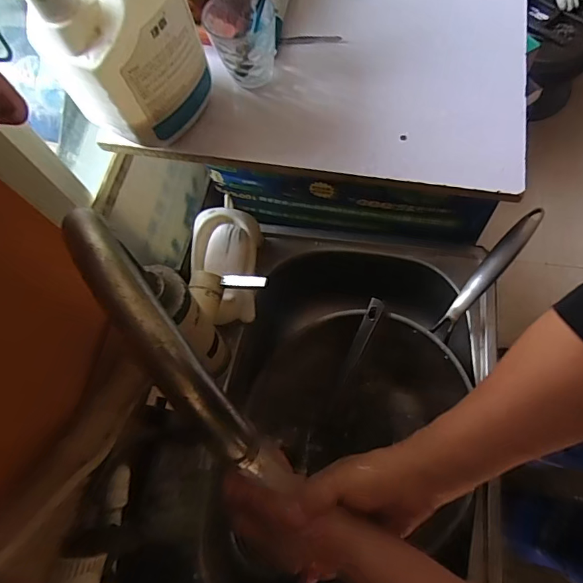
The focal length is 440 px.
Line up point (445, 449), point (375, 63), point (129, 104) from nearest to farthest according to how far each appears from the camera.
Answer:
1. point (445, 449)
2. point (129, 104)
3. point (375, 63)

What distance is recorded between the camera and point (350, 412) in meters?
0.69

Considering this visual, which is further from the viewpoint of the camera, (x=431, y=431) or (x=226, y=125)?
(x=226, y=125)

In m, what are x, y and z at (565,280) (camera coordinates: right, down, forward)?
(0.914, -0.035, 1.385)

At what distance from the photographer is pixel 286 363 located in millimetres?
698

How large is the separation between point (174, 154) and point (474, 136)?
13.86 inches

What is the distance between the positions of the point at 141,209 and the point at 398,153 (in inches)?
15.23

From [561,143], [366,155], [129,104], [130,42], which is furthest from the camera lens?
[561,143]

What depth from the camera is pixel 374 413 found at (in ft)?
2.24

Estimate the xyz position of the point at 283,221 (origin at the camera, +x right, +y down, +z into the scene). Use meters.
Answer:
(-0.011, -0.112, 0.707)

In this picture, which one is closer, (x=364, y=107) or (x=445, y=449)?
(x=445, y=449)

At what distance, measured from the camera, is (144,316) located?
195mm

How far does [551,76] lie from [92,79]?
5.147ft

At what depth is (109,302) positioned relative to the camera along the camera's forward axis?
0.637 ft

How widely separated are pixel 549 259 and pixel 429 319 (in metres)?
1.09

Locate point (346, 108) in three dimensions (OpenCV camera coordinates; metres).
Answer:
(0.069, -0.225, 0.535)

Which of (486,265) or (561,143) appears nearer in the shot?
(486,265)

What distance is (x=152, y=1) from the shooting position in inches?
15.77

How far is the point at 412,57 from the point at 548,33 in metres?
1.06

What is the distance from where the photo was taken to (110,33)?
0.40 m

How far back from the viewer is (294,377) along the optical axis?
2.293ft

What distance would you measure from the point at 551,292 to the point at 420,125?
3.838ft

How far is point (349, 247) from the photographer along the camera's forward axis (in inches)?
26.22
